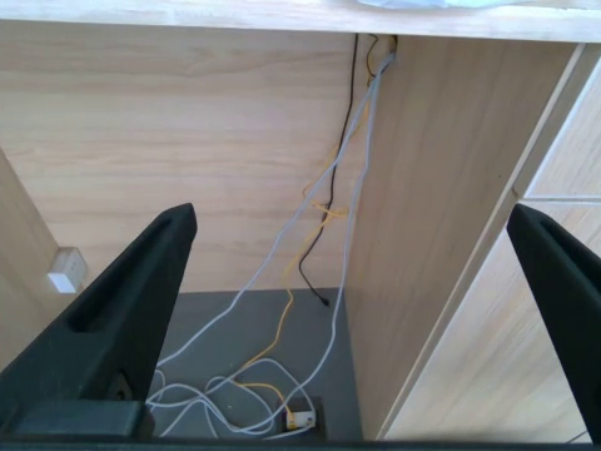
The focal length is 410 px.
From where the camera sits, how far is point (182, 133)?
812 millimetres

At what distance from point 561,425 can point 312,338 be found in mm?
576

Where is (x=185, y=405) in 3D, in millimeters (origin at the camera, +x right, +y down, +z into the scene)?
(-270, 424, 979)

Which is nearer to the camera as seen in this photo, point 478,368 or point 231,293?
point 478,368

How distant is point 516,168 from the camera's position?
33.4cm

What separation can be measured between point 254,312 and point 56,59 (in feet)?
2.345

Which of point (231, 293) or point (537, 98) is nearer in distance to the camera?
point (537, 98)

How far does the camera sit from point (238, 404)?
0.982 meters

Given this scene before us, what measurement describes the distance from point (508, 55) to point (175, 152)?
653 mm

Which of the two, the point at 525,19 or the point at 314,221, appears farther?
the point at 314,221

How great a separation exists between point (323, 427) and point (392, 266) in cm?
49.3

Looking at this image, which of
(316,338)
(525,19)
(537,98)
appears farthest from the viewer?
(316,338)

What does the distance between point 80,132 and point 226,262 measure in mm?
454

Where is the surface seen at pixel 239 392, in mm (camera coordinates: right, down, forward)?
(-147, 405, 998)

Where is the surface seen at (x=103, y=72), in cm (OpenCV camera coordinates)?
(-33.3, -25.9, 72.3)

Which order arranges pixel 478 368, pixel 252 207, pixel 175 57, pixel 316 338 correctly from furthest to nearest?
pixel 316 338 > pixel 252 207 > pixel 175 57 > pixel 478 368

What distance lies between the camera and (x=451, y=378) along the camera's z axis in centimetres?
56.6

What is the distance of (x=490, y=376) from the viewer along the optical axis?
567 mm

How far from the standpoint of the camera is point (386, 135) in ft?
2.326

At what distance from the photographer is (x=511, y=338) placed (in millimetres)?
492

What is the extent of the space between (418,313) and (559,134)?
1.070ft

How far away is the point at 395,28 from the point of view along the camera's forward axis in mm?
238

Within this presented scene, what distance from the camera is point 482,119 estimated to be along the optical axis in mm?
386
